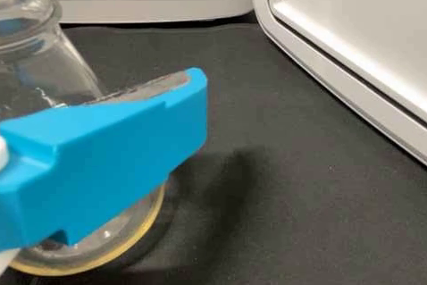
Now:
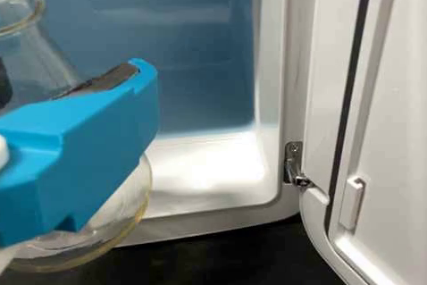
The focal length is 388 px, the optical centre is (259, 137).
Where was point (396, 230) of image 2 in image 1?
out of view
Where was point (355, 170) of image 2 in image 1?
out of view
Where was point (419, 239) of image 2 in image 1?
out of view
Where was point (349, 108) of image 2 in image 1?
out of view
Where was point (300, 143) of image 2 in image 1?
out of view
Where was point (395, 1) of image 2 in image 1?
out of view
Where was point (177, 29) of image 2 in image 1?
out of view
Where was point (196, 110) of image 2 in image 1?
out of view
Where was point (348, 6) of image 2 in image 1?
out of view
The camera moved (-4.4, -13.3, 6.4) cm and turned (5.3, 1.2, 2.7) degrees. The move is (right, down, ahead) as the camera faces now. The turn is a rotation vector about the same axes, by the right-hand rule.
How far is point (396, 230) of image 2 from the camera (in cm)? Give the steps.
In image 1: out of view, so can't triangulate
Depth ≈ 19.7 cm
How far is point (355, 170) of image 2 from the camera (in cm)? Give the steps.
In image 1: out of view, so can't triangulate
Depth ≈ 20.4 cm
